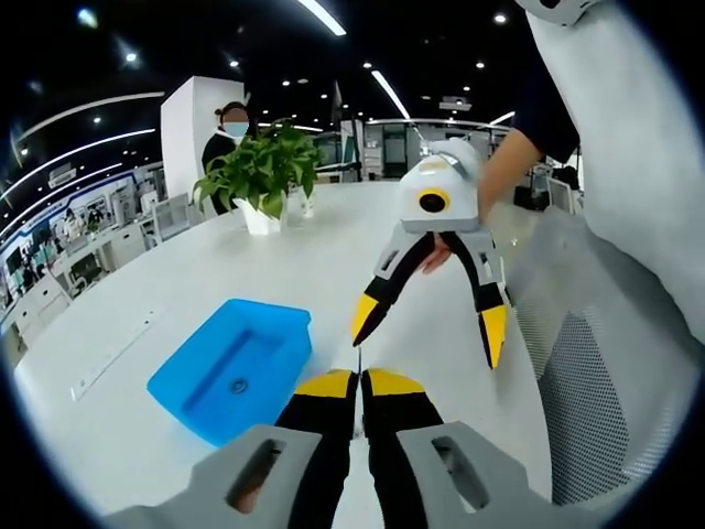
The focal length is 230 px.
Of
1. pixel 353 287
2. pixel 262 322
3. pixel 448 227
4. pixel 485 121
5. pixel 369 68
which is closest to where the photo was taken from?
pixel 448 227

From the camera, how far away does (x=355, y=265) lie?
450 millimetres

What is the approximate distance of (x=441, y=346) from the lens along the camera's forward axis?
9.73 inches

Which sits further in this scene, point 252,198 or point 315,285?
point 252,198

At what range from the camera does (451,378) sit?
8.06 inches

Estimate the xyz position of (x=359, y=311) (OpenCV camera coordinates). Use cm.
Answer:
(0.3, 4.4, 21.7)

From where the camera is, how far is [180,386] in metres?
0.167

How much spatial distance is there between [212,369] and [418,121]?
240.94 inches

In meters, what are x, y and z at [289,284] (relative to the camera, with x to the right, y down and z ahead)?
(-0.119, 0.035, 0.397)

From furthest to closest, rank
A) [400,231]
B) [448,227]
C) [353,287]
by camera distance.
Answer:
[353,287] > [400,231] > [448,227]

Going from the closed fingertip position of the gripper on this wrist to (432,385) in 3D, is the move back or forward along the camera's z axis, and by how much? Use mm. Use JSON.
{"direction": "forward", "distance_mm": 86}

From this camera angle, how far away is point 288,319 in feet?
0.811

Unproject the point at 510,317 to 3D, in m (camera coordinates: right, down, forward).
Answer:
(0.218, 0.075, 0.272)

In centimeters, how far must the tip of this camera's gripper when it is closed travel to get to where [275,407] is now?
12.1

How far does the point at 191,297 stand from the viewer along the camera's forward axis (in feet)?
1.204

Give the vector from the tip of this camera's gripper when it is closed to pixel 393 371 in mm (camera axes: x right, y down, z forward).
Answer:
(35, 53, 107)

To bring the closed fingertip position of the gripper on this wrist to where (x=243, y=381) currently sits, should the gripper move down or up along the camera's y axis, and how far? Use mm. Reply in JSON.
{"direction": "down", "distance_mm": 68}

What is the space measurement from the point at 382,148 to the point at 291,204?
4931 millimetres

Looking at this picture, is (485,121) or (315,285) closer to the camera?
(315,285)

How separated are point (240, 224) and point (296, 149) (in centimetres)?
42.5

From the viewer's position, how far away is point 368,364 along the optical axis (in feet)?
0.772

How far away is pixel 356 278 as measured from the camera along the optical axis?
15.94 inches

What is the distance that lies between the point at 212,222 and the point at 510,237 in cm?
343.4

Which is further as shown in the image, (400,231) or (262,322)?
(262,322)

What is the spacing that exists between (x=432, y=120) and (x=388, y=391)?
6107 millimetres

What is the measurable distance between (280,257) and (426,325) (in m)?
0.361

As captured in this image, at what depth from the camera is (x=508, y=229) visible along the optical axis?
10.103 feet
